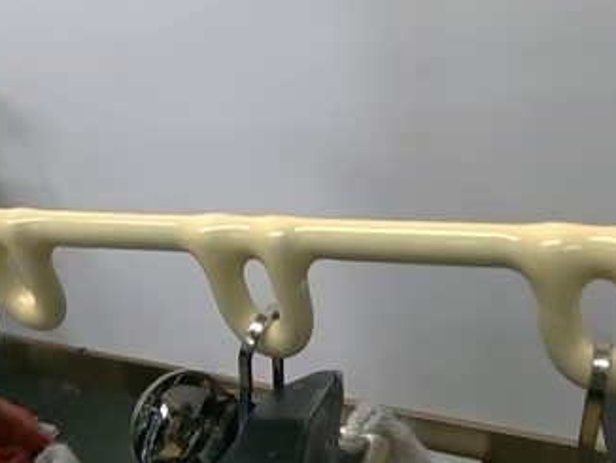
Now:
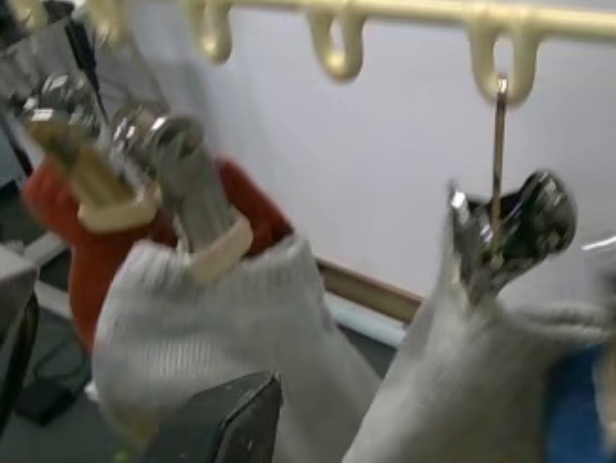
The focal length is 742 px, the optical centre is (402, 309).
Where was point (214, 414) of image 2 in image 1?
on the gripper
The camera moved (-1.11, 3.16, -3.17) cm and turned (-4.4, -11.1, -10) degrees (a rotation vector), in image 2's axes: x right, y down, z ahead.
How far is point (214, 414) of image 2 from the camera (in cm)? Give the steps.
Match in image 1: it moves with the camera, so can't triangulate
Depth by eye ≈ 8.4 cm
